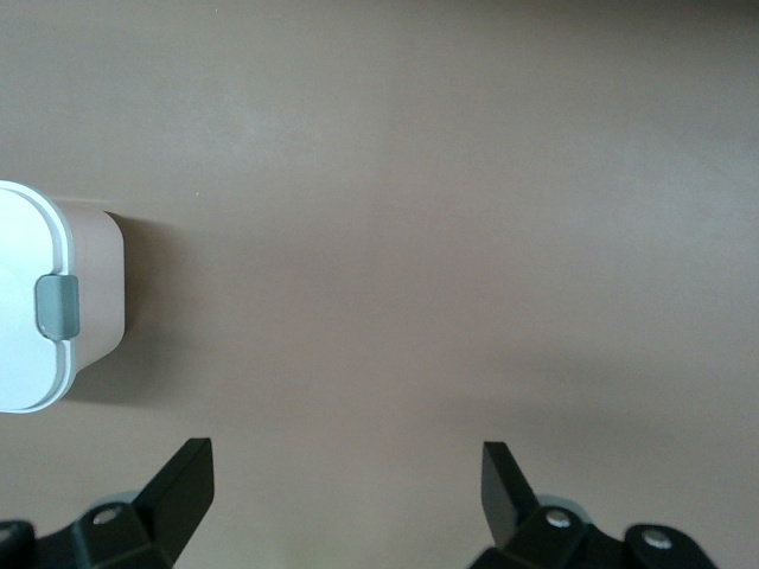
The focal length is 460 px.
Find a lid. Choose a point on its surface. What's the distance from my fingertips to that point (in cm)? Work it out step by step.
Where the fingertips would meet: pixel (352, 453), depth ≈ 16.4 cm
Lid: pixel (38, 283), depth ≈ 45.2 cm
Forward = object depth - fingertip depth = 45.2 - 16.4 = 28.8 cm
Right of the fingertips ≈ -33.1 cm
Down from the fingertips ≈ -6.2 cm
Distance = sqrt(forward^2 + right^2 + down^2) = sqrt(28.8^2 + (-33.1)^2 + (-6.2)^2) = 44.3 cm
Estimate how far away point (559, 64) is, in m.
0.537
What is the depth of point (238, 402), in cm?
61.6
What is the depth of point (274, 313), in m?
0.597
